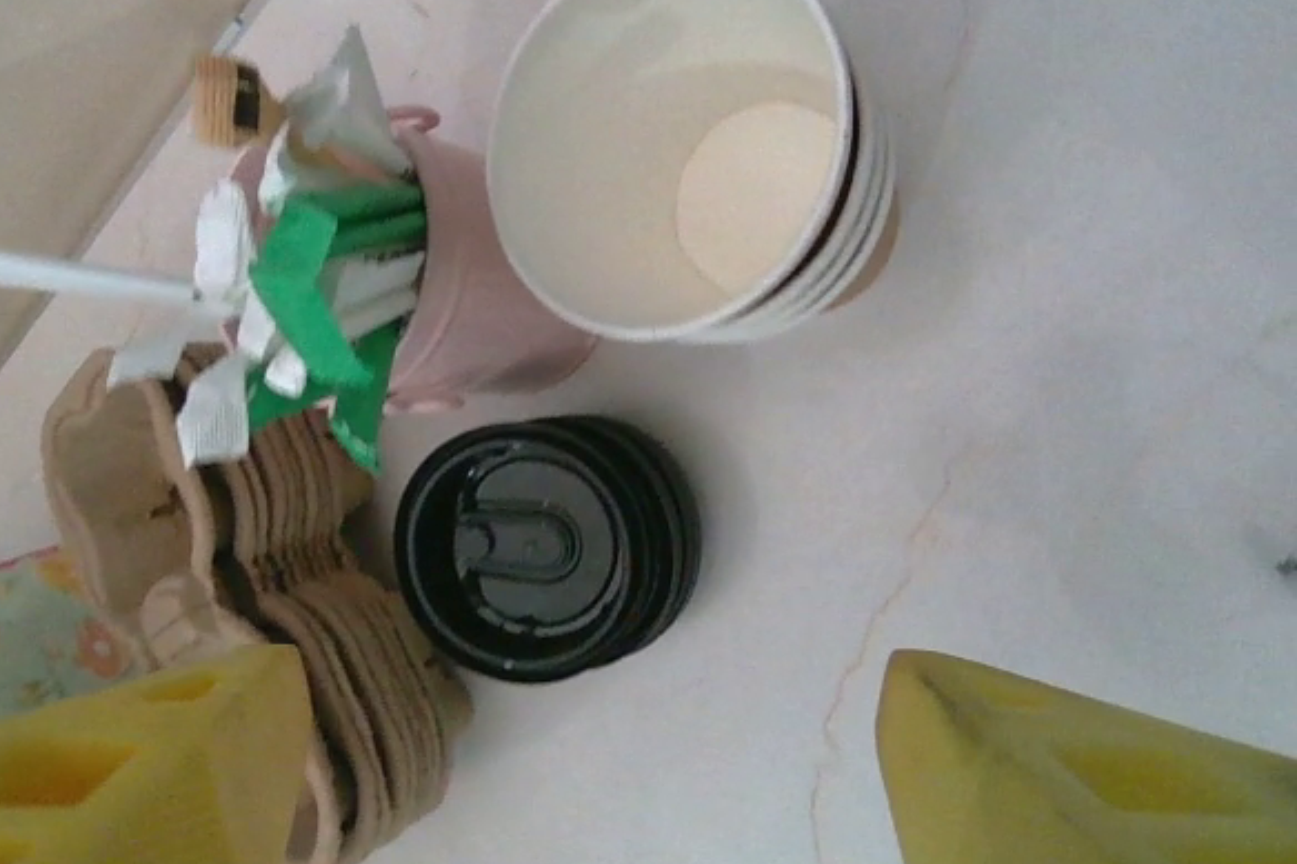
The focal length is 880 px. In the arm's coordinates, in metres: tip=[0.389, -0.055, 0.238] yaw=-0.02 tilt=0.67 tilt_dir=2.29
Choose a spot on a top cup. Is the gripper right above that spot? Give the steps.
Top cup: at (671, 145)
Going straight down, the gripper lands at: (910, 486)
Gap right in the image ≈ -0.063 m
Gap up in the image ≈ 0.109 m
Image right, in the arm's axes = (cos(yaw), sin(yaw)) = (cos(-0.02), sin(-0.02)) = (1.000, -0.020)
Image up, in the arm's axes = (-sin(yaw), cos(yaw)) = (0.020, 1.000)
Move = gap right × image right + gap up × image up = -0.063 × (1.000, -0.020) + 0.109 × (0.020, 1.000) = (-0.061, 0.110) m
Target = tip + move = (0.389, -0.055) + (-0.061, 0.110) = (0.328, 0.055) m
Length of the move = √((-0.061)² + 0.110²) = 0.126 m
Lined up (within 0.02 m)? 0.126 ≥ 0.02, so no
